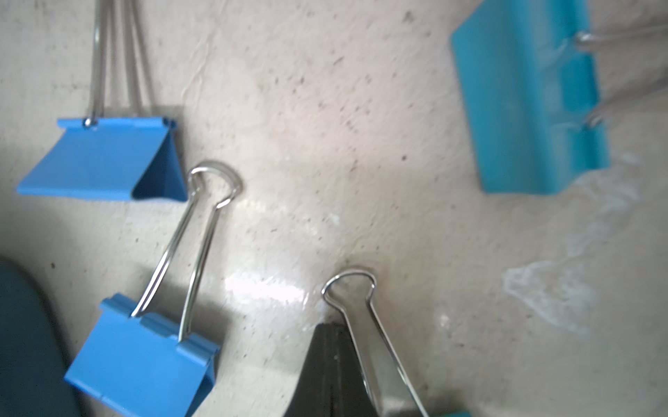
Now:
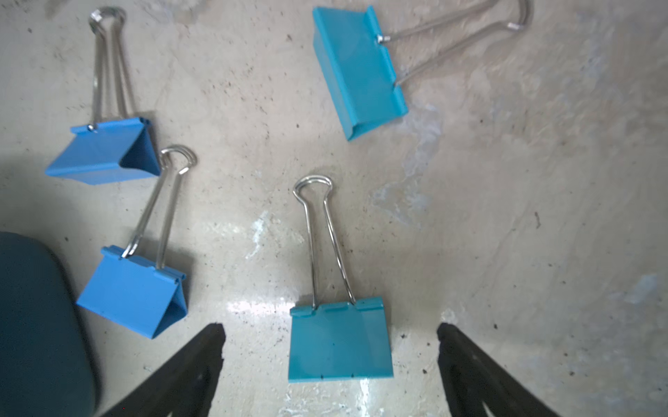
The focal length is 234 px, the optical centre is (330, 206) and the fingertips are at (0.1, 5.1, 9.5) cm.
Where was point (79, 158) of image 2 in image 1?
[70, 171]
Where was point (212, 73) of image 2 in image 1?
[275, 59]
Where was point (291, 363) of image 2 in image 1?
out of view
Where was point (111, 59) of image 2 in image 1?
[120, 20]
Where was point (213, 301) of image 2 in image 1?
[252, 375]
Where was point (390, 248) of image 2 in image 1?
[522, 351]
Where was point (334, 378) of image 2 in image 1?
out of view
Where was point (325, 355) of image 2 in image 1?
out of view
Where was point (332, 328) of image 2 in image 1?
out of view
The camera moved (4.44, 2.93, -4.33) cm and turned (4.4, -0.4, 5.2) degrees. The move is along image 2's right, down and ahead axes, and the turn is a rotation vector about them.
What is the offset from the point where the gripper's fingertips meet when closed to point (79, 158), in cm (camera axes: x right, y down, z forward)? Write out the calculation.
In image 1: (70, 171)
Lens distortion: small
Corrected for the turn = (70, 171) rotated by (-4.4, 0.4, -5.2) degrees = (74, 213)
Shift in y = 213 − 158 = 55 px
Pixels from centre = 213 − 206 = 7 px
Depth = (focal length × move down − pixels from centre × move ahead) / shift = (234 × 2.93 − 7 × (-4.33)) / 55 = (685.62 − (-30.31)) / 55 = 715.93 / 55 = 13.0 cm
Right of the camera ≈ -14.0 cm
Down from the camera ≈ -2.5 cm
Offset = (right, down, depth) − fingertips = (-14.0, -2.5, 13.0) − (0.1, 5.1, 9.5) = (-14.1, -7.6, 3.5) cm
Between the fingers? no
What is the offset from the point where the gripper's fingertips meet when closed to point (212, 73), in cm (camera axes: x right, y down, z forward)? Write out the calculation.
In image 1: (275, 59)
Lens distortion: small
Corrected for the turn = (275, 59) rotated by (-4.4, 0.4, -5.2) degrees = (267, 88)
Shift in x = 267 − 212 = 55 px
Pixels from centre = 267 − 330 = -63 px
Depth = (focal length × move right − pixels from centre × move ahead) / shift = (234 × 4.44 − (-63) × (-4.33)) / 55 = (1038.96 − 272.79) / 55 = 766.17 / 55 = 13.9 cm
Right of the camera ≈ -7.0 cm
Down from the camera ≈ -7.4 cm
Offset = (right, down, depth) − fingertips = (-7.0, -7.4, 13.9) − (0.1, 5.1, 9.5) = (-7.1, -12.5, 4.4) cm
Between the fingers? no
